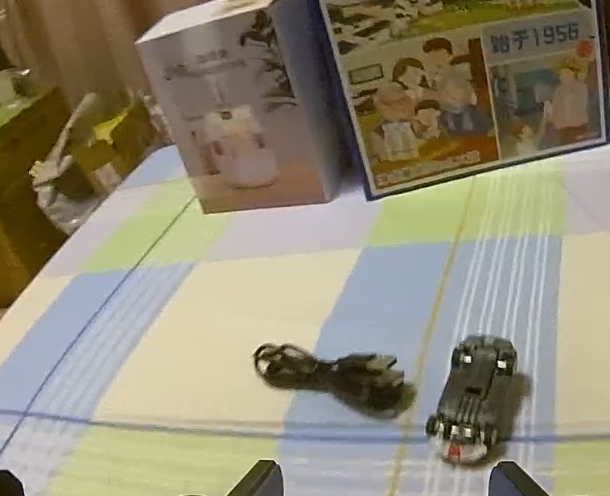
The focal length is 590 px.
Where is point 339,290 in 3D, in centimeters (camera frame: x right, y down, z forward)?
(2.3, 2.9, 40.9)

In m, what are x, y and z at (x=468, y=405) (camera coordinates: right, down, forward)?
(0.076, 0.073, 0.267)

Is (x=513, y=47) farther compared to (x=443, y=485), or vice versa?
(x=513, y=47)

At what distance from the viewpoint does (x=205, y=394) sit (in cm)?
36.1

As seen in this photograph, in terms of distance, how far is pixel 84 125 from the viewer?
1.200 meters

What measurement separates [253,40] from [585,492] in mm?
387

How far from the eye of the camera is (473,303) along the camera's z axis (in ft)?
1.168

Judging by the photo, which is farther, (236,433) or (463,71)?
(463,71)

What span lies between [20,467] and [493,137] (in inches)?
17.05

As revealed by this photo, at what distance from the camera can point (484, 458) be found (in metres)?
0.260

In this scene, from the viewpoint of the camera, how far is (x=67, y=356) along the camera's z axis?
0.449 metres

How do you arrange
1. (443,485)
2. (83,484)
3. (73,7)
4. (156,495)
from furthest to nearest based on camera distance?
(73,7) > (83,484) > (156,495) > (443,485)

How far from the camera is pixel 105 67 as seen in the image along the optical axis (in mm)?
1679

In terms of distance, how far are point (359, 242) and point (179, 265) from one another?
158 mm

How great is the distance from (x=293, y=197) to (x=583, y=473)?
354 millimetres

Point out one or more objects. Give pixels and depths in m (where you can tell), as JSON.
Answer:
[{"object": "cable", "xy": [334, 376]}, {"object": "toy car", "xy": [472, 402], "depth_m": 0.269}]

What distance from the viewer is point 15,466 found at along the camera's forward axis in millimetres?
357

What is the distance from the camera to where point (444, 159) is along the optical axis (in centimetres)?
48.2
